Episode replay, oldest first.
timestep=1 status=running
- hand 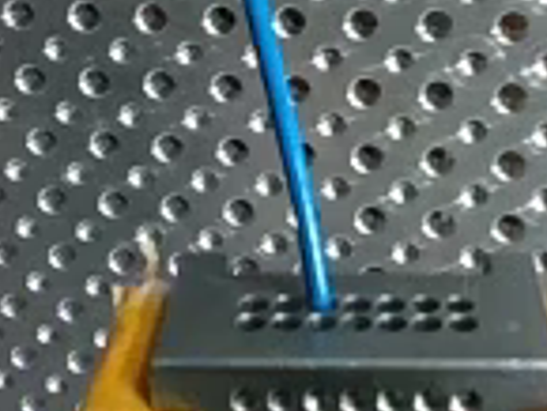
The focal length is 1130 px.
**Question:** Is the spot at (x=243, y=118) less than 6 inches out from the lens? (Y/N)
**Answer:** N.

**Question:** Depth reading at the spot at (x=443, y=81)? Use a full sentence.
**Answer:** The depth of the spot at (x=443, y=81) is 12.0 inches.

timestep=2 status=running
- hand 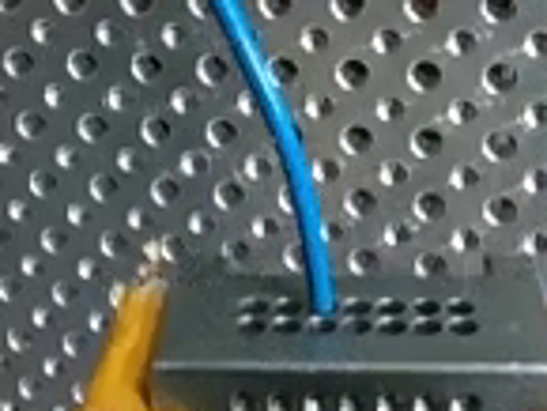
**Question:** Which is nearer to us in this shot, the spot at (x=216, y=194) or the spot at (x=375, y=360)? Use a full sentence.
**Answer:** In the comparison between the spot at (x=216, y=194) and the spot at (x=375, y=360), the closer to the camera is the spot at (x=375, y=360).

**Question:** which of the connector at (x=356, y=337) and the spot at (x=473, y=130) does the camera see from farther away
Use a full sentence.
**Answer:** Of the connector at (x=356, y=337) and the spot at (x=473, y=130), the one with the larger depth is the spot at (x=473, y=130).

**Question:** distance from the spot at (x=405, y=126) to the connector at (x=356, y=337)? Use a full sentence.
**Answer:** The spot at (x=405, y=126) and the connector at (x=356, y=337) are 7.9 inches apart.

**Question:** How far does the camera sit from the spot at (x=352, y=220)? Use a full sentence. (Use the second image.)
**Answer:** By my estimate, the spot at (x=352, y=220) is 12.9 inches from the camera.

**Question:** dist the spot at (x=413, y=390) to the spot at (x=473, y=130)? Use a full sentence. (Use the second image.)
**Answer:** The straight-line distance between the spot at (x=413, y=390) and the spot at (x=473, y=130) is 7.9 inches.

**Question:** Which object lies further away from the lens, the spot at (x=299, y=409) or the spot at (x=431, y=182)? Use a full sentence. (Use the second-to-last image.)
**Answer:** Of the spot at (x=299, y=409) and the spot at (x=431, y=182), the one farther from the camera is the spot at (x=431, y=182).

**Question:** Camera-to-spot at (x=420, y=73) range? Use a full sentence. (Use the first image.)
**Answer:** The distance between the lens and the spot at (x=420, y=73) is 12.0 inches.

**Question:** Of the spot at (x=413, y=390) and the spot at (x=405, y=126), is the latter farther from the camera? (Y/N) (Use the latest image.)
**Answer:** Y.

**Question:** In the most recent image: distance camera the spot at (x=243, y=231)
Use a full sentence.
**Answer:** The distance from the camera to the spot at (x=243, y=231) comes out to 13.4 inches.

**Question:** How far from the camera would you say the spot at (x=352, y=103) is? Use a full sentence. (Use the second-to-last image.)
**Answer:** The range from the camera to the spot at (x=352, y=103) is 12.4 inches.

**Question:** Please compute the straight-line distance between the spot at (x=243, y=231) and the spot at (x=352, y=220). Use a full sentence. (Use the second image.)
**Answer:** The straight-line distance between the spot at (x=243, y=231) and the spot at (x=352, y=220) is 1.4 inches.

